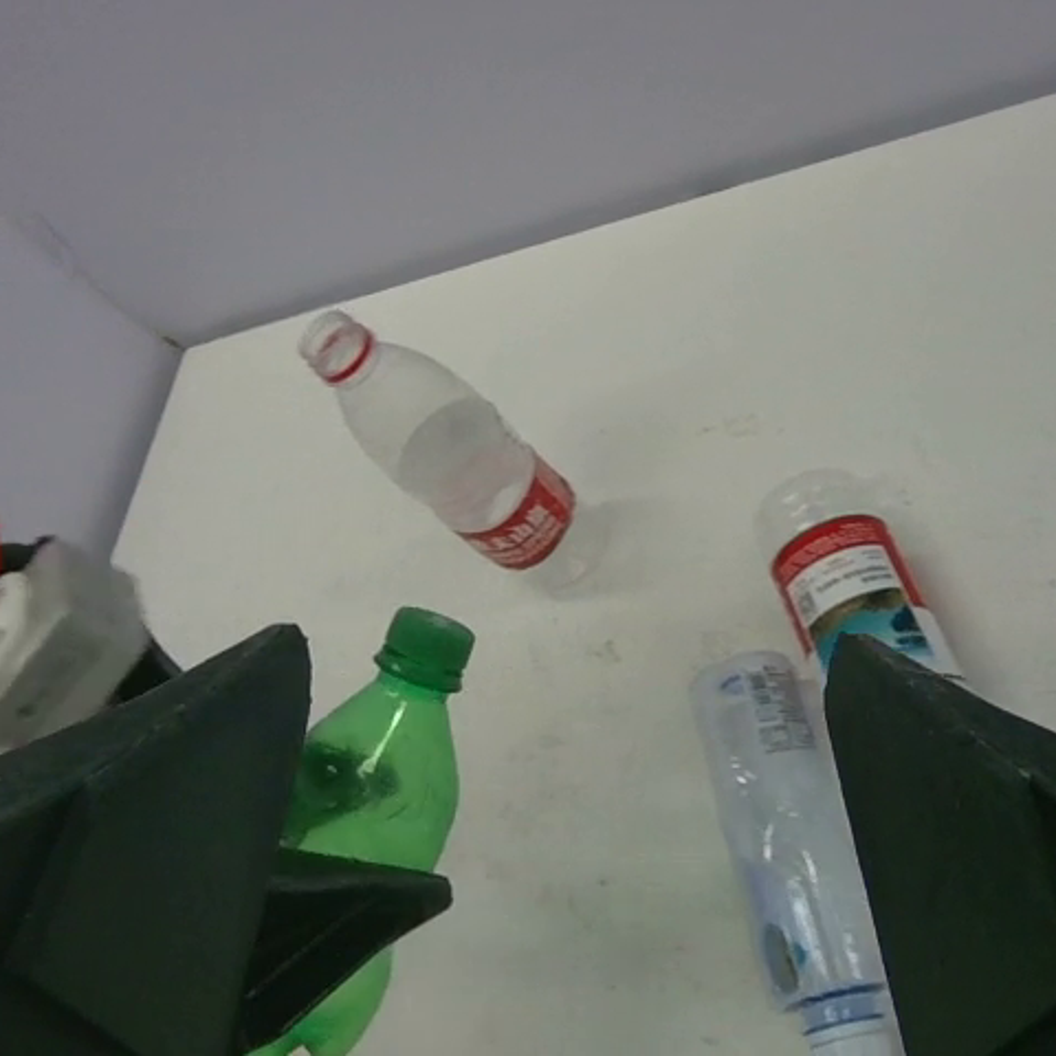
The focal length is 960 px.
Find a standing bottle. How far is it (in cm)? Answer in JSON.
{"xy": [438, 452], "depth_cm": 48.0}
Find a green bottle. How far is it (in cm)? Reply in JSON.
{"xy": [375, 793], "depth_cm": 31.9}
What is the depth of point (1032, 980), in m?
0.08
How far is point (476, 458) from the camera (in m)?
0.49
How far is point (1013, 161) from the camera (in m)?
0.58
